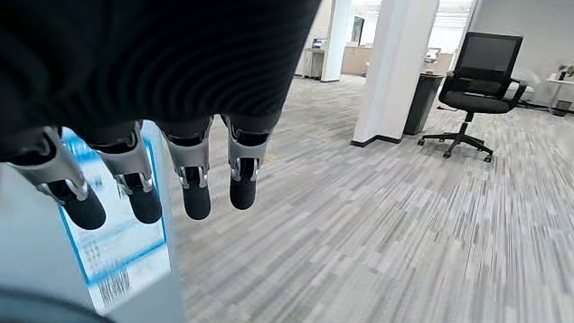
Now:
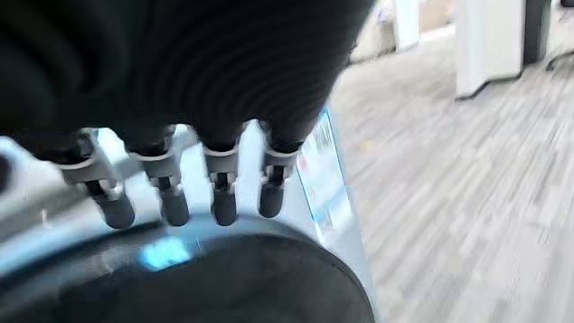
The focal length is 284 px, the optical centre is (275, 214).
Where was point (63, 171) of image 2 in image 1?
on the gripper
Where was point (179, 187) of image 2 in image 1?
moved
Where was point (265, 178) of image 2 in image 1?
moved
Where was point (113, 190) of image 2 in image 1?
on the gripper
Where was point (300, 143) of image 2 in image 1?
on the gripper
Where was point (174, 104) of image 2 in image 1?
on the gripper
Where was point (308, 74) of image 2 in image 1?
on the gripper
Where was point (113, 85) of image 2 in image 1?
on the gripper
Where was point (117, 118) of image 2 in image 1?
on the gripper
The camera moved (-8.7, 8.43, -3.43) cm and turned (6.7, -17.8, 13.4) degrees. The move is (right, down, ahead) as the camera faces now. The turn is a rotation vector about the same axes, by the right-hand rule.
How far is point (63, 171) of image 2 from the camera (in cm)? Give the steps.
Match in image 1: it moves with the camera, so can't triangulate
Depth: about 9.3 cm
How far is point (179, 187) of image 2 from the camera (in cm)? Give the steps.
Match in image 1: it moved, so can't triangulate
Depth: about 12.9 cm
